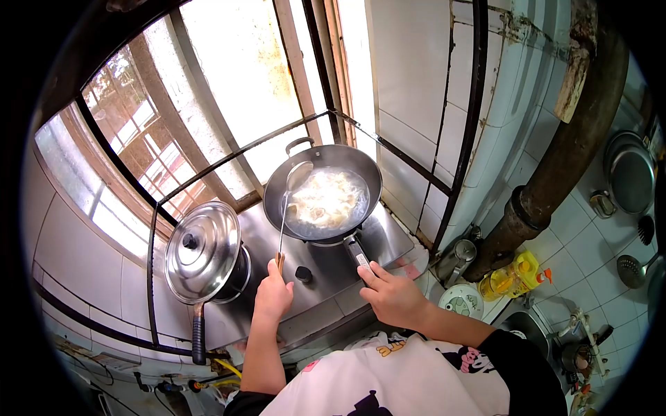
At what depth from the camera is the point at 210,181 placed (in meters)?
0.669

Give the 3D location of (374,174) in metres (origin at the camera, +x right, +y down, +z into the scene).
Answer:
(0.073, -0.093, 0.582)

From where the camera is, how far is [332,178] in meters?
0.663

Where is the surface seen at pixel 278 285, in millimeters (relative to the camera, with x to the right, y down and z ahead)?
(-137, 153, 389)

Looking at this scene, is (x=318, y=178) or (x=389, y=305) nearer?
(x=389, y=305)

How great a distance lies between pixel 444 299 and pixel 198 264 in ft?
2.633

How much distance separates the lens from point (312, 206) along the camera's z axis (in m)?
0.607

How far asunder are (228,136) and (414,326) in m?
0.712

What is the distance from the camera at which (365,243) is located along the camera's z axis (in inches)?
25.58

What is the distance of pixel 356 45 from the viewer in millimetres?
519

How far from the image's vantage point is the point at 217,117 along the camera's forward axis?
1.738 feet

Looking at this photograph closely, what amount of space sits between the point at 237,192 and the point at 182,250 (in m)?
0.368

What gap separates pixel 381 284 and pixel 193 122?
0.684m

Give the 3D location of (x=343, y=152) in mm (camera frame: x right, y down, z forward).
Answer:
(-12, -145, 543)

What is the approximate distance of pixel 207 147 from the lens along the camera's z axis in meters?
0.570

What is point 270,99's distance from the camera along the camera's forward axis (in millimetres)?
613

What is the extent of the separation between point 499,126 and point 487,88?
0.069 meters

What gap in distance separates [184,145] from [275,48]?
41.5cm

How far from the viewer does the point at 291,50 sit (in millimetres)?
519
